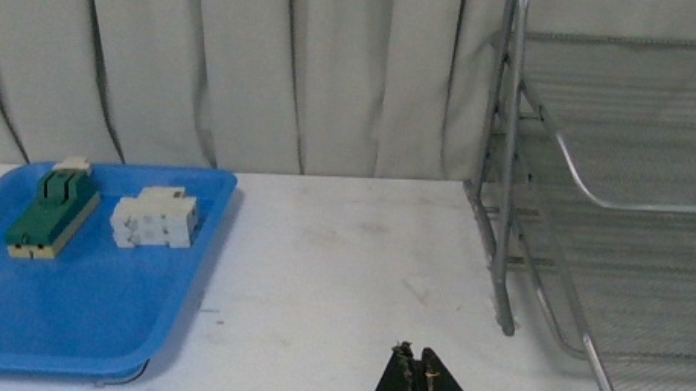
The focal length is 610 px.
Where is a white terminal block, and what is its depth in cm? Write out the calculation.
Pixel: (151, 218)
Opposite edges: (111, 217), (198, 217)
Size in pixels = 198 - 111 = 87 px
Real size: about 8.3 cm
Depth = focal length * real size / size in pixels = 610 * 8.3 / 87 = 58.2 cm
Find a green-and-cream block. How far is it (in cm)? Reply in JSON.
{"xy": [51, 212], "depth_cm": 60.9}
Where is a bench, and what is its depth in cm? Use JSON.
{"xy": [322, 303], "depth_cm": 54.1}
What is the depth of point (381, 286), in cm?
56.6
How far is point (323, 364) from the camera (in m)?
0.475
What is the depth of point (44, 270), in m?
0.571
